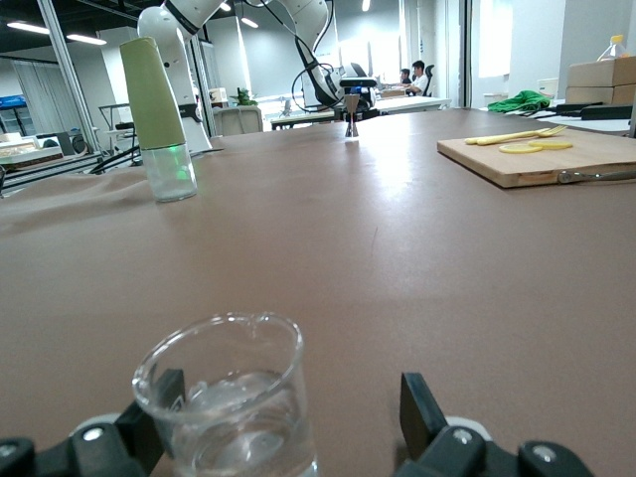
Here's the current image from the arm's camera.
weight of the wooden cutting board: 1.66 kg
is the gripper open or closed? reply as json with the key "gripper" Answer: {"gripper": "open"}
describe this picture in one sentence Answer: a brown table in an office or lab with a clear glass near a black gripper, a green and clear container, a wooden board with yellow slices on it, and a white robot arm at the far side.
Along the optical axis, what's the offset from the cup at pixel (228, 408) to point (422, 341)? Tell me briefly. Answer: Relative to the cup at pixel (228, 408), point (422, 341) is further back by 83mm.
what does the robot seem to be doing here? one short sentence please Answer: it seems to be handling a clear glass with some liquid in it, maybe as part of making a drink.
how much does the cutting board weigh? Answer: 1.66 kg
